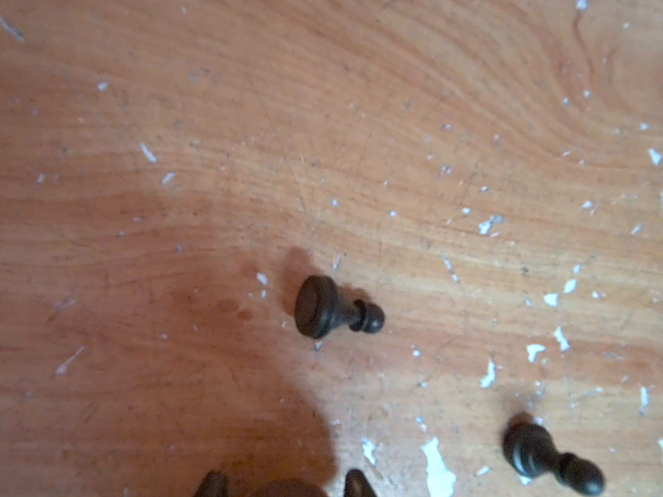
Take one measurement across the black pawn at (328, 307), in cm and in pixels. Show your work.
Actual size: about 2.4 cm
Endpoints: (295, 307), (380, 307)
Apparent size = 380 - 295 = 85 px
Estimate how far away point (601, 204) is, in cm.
11.8
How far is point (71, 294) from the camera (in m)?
0.087
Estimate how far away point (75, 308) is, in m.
0.088
